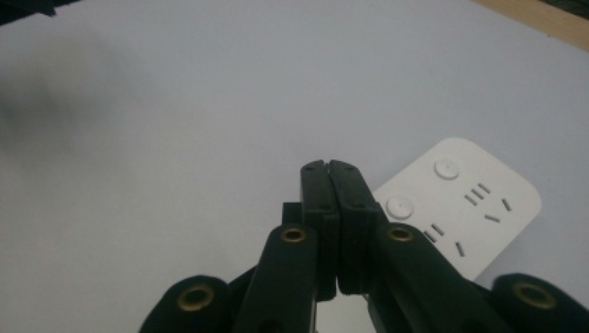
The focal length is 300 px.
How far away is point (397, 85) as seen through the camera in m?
0.275

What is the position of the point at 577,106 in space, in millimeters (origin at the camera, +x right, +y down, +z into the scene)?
(240, -51, 254)

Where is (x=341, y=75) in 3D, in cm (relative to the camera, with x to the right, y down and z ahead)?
(4.4, -8.6, 28.5)

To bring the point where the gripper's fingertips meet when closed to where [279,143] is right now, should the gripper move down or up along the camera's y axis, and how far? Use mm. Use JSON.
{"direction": "up", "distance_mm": 25}

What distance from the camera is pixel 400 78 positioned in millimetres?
281

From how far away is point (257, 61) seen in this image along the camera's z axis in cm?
30.2

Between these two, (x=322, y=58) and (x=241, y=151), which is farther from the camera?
(x=322, y=58)

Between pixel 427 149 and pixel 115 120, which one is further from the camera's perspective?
pixel 115 120

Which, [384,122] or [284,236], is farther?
[384,122]

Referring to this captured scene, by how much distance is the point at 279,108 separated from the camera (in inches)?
10.42

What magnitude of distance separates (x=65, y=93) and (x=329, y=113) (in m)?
0.251

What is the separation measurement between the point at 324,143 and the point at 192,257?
12.7 cm

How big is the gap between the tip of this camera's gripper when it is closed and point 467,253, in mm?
101

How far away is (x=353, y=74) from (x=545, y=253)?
0.200 m

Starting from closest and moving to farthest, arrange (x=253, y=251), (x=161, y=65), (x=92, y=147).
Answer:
(x=253, y=251), (x=92, y=147), (x=161, y=65)

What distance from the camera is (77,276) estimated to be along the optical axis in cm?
18.8

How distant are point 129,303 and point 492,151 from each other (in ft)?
0.894

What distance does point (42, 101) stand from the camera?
28.0 centimetres

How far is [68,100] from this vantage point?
0.917 ft

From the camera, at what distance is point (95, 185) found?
226 mm

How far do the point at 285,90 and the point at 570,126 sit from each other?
0.776ft

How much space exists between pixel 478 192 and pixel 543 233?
63 mm

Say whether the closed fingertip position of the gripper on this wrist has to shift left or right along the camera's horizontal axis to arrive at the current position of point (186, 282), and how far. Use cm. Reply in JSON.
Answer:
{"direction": "left", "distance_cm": 3.0}

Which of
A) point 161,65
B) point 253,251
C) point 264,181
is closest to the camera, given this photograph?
point 253,251

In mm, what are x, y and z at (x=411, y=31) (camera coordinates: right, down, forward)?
(125, -144, 319)

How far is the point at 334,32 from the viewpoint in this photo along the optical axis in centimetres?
32.4

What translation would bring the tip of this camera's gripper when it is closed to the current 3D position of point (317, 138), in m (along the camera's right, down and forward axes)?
(0.010, -0.029, 0.132)
